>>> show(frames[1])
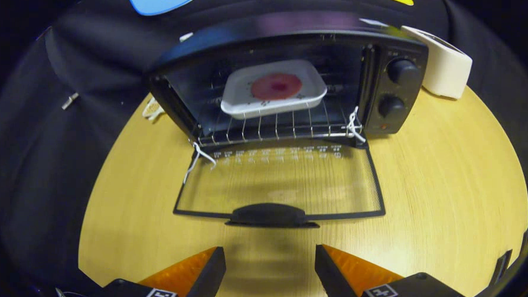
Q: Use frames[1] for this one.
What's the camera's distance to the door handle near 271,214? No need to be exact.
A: Relative to the camera, the door handle near 271,214 sits at a depth of 24 cm.
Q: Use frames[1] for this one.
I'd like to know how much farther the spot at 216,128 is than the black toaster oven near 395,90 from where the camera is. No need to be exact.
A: Taking the black toaster oven near 395,90 as the reference, the spot at 216,128 is farther away by 13 cm.
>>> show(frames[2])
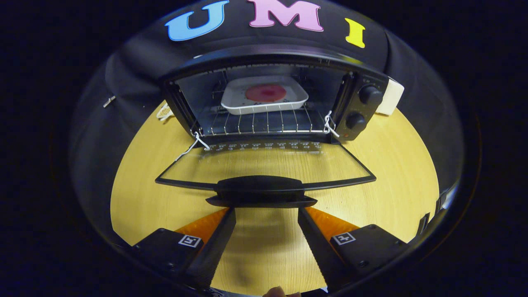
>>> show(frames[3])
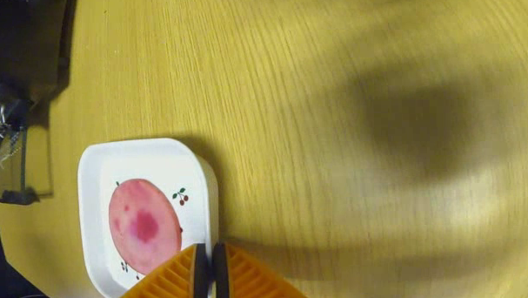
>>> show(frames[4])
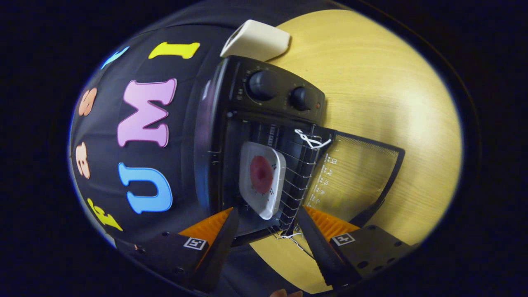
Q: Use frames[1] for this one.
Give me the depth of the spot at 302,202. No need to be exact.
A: In camera coordinates, the spot at 302,202 has a depth of 24 cm.
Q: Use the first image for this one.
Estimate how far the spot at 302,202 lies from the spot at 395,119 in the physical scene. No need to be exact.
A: The spot at 395,119 and the spot at 302,202 sit about 18 cm from each other.
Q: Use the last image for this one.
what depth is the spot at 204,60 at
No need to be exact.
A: The range from the camera to the spot at 204,60 is 47 cm.
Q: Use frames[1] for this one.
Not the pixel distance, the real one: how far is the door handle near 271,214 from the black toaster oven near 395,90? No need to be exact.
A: In the real scene, the door handle near 271,214 and the black toaster oven near 395,90 are separated by 24 cm, point to point.
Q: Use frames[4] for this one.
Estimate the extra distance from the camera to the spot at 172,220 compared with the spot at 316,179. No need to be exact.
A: Compared with the spot at 316,179, the spot at 172,220 is farther from the lens by 33 cm.
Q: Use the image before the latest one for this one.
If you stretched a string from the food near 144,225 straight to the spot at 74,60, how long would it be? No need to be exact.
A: The actual distance between the food near 144,225 and the spot at 74,60 is close to 23 cm.
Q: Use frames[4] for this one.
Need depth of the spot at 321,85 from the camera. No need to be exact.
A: The distance from the camera to the spot at 321,85 comes out to 23 cm.
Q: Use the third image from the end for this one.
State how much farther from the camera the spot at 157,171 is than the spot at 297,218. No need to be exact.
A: Taking the spot at 297,218 as the reference, the spot at 157,171 is farther away by 6 cm.
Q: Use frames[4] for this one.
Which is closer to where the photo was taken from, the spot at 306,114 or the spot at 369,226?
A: Out of the spot at 306,114 and the spot at 369,226, closest to the camera is the spot at 369,226.
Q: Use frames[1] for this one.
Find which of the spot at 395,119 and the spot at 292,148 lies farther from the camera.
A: Between the spot at 395,119 and the spot at 292,148, the more distant from the lens is the spot at 292,148.
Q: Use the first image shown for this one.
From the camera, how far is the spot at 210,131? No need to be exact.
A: The spot at 210,131 has a depth from the camera of 31 cm.
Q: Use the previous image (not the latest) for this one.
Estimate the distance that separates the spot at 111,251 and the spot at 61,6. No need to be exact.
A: The segment joining the spot at 111,251 and the spot at 61,6 has a length of 36 cm.
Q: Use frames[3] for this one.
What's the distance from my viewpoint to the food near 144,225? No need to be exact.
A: The distance from the camera to the food near 144,225 comes out to 19 cm.
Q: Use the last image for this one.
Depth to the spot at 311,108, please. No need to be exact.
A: The camera sees the spot at 311,108 at a depth of 17 cm.
